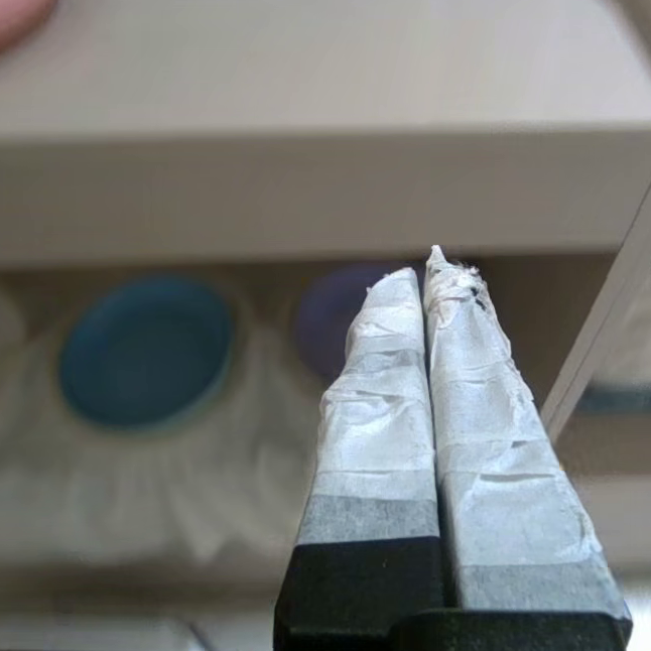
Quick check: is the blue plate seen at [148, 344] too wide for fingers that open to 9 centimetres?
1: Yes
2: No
1
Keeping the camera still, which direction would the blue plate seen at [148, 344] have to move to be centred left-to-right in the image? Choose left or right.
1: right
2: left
1
